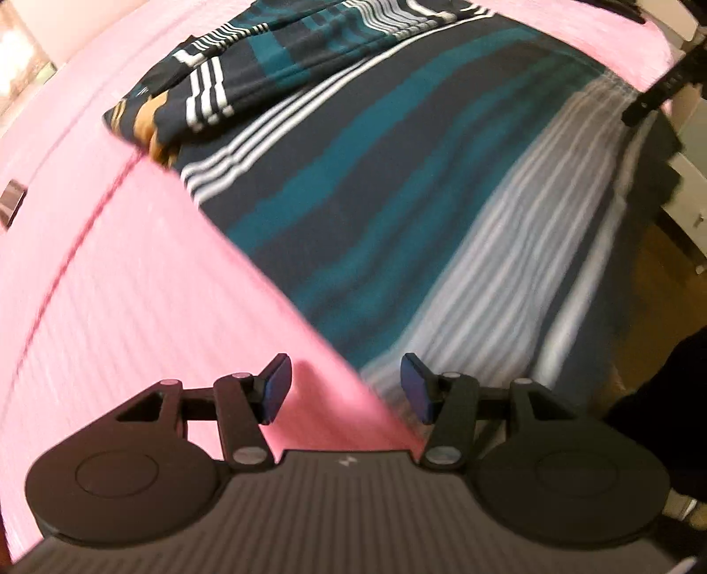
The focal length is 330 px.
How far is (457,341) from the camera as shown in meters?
0.166

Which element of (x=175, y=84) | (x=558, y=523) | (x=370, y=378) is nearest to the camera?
(x=558, y=523)

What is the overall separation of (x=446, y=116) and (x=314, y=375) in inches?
7.86

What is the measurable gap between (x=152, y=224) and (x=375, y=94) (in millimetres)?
204

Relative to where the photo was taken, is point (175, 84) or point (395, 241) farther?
point (175, 84)

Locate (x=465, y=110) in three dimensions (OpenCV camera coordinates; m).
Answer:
(0.086, -0.140, 0.213)

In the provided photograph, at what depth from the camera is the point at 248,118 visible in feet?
0.782

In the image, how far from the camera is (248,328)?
0.184 m

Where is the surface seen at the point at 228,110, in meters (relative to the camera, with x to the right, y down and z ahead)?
(-0.104, -0.154, 0.233)

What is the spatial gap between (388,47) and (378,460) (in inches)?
13.24

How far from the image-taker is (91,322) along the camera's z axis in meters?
0.202

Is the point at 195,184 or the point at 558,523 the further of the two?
the point at 195,184

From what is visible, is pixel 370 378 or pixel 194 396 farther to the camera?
pixel 370 378

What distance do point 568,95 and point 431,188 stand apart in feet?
0.645

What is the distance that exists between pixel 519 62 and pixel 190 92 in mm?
331

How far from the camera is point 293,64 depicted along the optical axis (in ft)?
0.821

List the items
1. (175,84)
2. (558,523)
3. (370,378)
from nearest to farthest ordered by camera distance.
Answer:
(558,523), (370,378), (175,84)

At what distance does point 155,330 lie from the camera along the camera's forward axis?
19.2 centimetres

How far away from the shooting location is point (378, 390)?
16.4 centimetres

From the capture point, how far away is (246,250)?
0.199 meters

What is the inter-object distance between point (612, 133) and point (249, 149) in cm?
31.3

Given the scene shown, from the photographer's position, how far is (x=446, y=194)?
0.193 meters

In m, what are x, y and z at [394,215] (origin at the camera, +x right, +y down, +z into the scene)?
(0.025, -0.046, 0.192)
